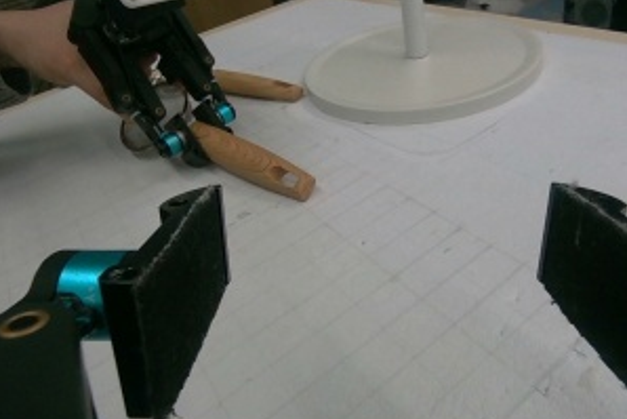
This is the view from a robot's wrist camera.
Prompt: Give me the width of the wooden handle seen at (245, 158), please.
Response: It's about 2.4 cm across.

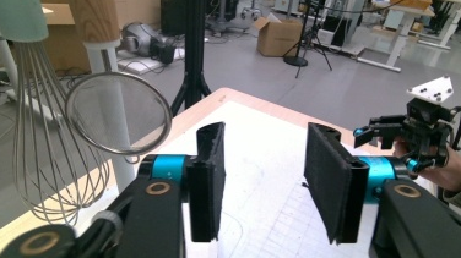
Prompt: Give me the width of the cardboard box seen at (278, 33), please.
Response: It's about 43.7 cm across.

